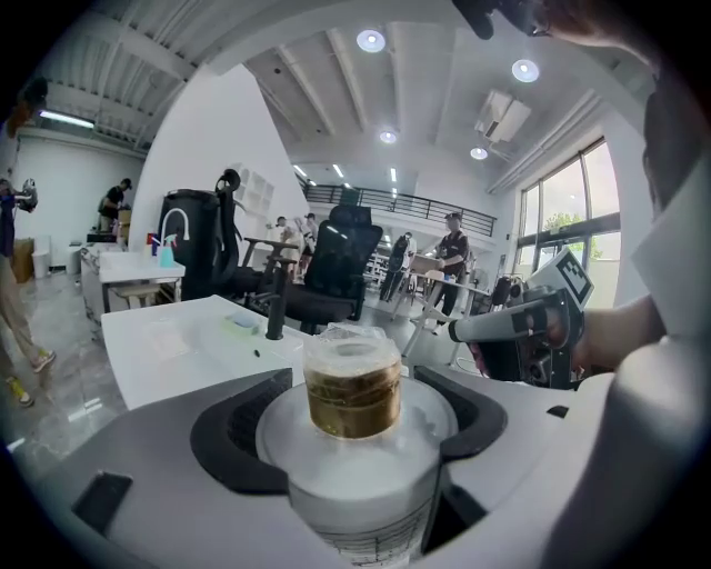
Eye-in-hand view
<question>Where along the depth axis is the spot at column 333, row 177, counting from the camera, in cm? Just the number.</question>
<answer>584.8</answer>
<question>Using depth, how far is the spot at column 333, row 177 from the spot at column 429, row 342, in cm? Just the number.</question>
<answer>655.4</answer>
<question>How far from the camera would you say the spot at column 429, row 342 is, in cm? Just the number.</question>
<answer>189.8</answer>
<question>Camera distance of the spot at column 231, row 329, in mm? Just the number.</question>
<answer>376</answer>
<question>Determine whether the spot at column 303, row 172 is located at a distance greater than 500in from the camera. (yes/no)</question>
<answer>no</answer>
